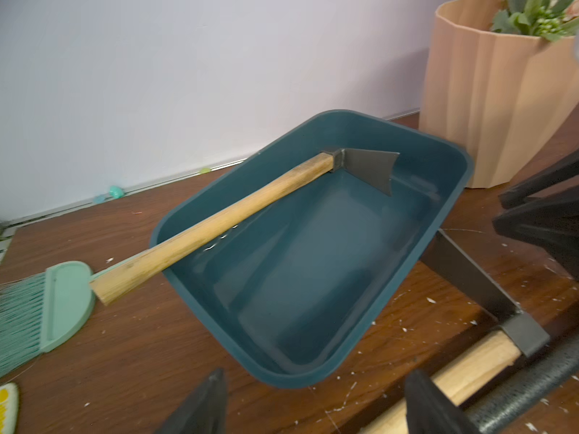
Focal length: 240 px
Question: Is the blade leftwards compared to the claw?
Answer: nope

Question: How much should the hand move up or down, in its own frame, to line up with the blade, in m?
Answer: up by 0.009 m

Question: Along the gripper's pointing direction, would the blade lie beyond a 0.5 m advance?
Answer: nope

